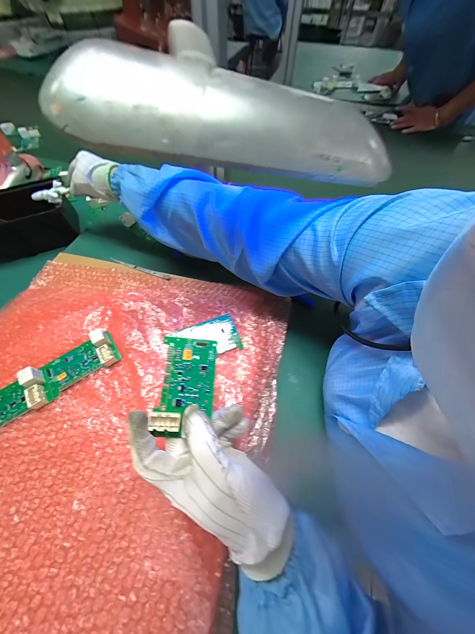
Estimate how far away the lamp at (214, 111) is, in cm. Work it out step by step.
Endpoints: (39, 89), (387, 153)
Real size ≈ 30.8 cm
Apparent size = √((387 − 39)² + (153 − 89)²) = 354 px
Focal length ≈ 230 px
Distance = focal length × real size / apparent size = 230 × 30.8 / 354 = 20.0 cm
